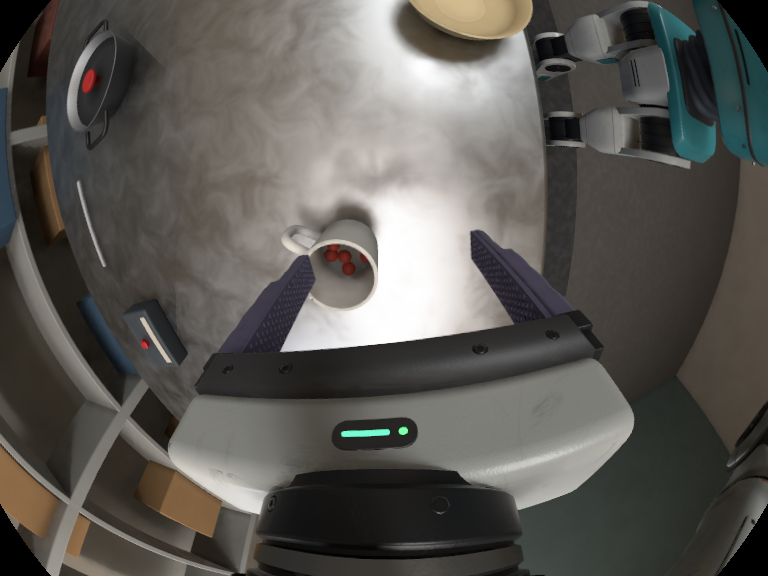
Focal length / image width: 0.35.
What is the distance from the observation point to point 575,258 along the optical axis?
1245 millimetres

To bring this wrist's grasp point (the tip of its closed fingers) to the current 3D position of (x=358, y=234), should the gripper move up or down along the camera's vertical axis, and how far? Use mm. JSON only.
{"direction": "up", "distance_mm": 30}

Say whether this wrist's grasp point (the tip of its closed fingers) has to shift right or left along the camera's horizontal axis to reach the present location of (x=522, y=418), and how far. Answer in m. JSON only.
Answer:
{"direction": "right", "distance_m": 0.025}

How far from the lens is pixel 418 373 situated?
0.220 ft

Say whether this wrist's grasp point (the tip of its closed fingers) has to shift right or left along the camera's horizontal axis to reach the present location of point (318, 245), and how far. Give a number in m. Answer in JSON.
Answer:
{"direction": "left", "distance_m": 0.066}

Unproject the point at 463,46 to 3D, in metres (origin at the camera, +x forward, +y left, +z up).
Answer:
(0.212, -0.094, 0.286)

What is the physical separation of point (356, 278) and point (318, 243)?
98 millimetres

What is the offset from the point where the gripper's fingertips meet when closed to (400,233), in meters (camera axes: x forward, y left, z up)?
(0.124, -0.016, 0.043)

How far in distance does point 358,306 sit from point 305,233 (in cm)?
11.0

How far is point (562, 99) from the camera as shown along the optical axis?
833mm

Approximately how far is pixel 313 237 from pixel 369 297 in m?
0.105

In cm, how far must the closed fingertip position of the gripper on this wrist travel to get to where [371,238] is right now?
9.7

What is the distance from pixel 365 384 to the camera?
0.067 m

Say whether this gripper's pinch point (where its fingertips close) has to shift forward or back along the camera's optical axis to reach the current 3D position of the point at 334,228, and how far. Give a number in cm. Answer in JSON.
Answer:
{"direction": "forward", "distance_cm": 7.5}

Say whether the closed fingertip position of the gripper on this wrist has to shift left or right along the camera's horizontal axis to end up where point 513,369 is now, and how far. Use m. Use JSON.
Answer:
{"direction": "right", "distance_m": 0.029}

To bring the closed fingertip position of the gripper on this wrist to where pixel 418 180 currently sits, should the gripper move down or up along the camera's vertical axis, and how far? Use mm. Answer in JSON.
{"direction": "up", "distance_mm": 103}

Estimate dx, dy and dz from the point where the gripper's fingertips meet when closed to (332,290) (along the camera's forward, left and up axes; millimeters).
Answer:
(97, 64, -28)

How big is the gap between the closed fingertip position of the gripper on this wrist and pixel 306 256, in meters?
0.066

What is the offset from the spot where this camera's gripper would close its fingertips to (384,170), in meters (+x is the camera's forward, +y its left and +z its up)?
(0.086, 0.004, 0.113)

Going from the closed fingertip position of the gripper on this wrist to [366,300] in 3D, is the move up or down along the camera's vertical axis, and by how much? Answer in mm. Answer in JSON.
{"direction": "down", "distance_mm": 38}
